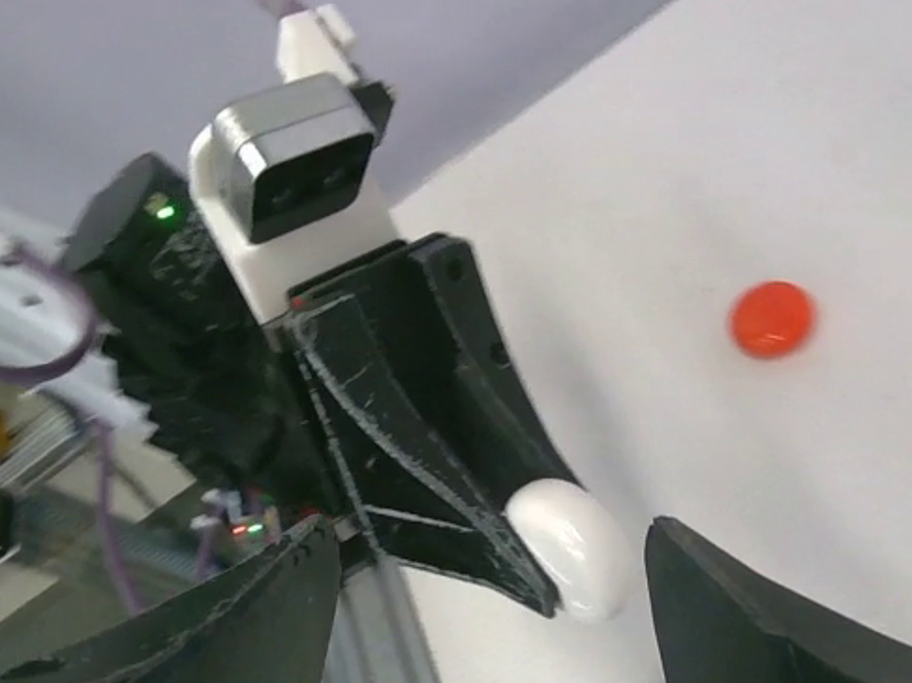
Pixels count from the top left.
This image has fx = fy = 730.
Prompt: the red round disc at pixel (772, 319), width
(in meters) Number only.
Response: 0.050

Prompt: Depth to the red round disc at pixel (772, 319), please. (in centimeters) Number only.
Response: 43.0

